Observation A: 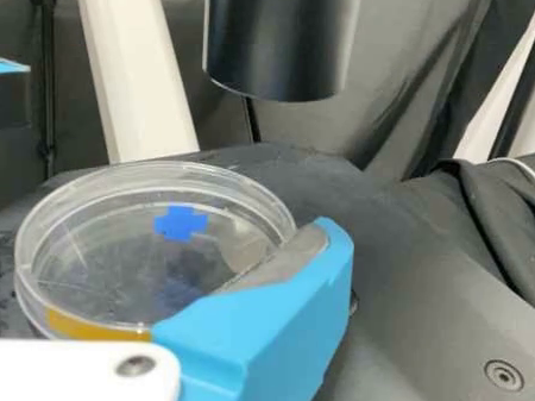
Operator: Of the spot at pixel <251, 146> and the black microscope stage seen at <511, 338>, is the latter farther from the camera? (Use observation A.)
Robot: no
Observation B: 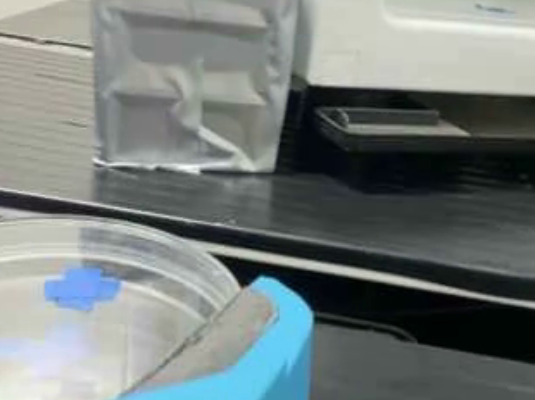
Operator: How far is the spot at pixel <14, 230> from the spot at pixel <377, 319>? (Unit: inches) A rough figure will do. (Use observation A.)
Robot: approx. 6 inches
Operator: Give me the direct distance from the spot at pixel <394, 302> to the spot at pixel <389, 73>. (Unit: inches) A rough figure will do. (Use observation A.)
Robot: approx. 26 inches
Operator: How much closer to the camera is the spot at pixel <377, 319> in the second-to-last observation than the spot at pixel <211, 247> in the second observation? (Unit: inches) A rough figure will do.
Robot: 5 inches
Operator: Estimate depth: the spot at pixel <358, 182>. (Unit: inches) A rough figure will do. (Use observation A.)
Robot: approx. 11 inches
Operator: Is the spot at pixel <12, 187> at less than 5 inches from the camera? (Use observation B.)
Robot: no
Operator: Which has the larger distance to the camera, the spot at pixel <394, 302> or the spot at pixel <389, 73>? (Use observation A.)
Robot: the spot at pixel <389, 73>
